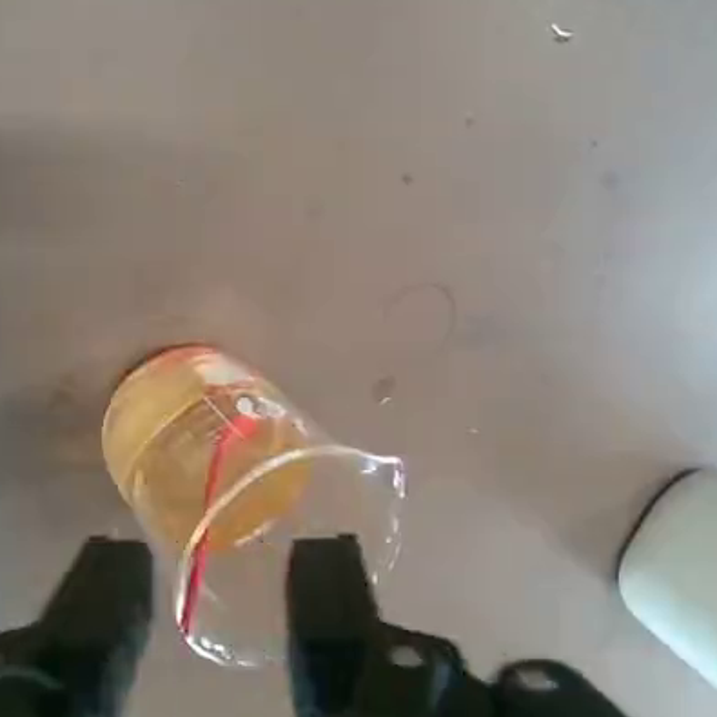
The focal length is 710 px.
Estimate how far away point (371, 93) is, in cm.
27.1
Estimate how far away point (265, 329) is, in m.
0.289
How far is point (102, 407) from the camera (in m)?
0.269
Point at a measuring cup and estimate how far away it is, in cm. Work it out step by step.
Pixel: (224, 471)
Opposite edges: (174, 607), (295, 409)
Size in the image = sqrt((295 - 174)^2 + (607 - 409)^2) = 232 px
Real size ≈ 7.2 cm
Depth = focal length * real size / size in the image = 710 * 7.2 / 232 = 22.0 cm
